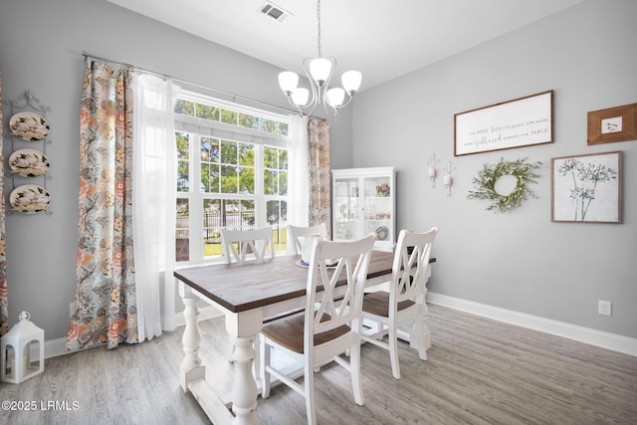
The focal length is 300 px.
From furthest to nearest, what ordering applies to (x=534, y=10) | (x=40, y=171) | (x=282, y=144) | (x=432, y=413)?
(x=282, y=144) → (x=534, y=10) → (x=40, y=171) → (x=432, y=413)

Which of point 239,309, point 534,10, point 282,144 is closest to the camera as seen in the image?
point 239,309

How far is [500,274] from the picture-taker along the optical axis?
3.12 metres

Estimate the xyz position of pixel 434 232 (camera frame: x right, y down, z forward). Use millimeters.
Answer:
(824, 141, 2109)

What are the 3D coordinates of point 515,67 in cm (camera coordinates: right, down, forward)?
(198, -147, 300)

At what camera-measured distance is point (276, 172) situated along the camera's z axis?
12.3 feet

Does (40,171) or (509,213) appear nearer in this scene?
(40,171)

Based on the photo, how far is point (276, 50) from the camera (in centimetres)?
332

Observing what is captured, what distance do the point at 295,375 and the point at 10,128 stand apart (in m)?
2.66

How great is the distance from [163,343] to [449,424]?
223 centimetres

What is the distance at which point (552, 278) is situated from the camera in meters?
2.79

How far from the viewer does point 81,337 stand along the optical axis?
235cm

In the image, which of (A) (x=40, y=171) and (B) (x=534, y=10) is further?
(B) (x=534, y=10)

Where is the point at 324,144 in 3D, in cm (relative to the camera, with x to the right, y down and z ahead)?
(9, -94, 410)

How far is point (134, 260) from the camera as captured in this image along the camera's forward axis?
2535 mm

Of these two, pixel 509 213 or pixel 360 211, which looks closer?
pixel 509 213

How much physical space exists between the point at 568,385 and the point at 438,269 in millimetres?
1757

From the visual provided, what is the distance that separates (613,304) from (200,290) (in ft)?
10.6

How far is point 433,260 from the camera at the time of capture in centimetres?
232

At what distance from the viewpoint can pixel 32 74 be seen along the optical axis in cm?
223

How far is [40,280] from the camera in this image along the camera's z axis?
2273 millimetres

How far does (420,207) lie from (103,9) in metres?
3.76

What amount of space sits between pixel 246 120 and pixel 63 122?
5.49 feet
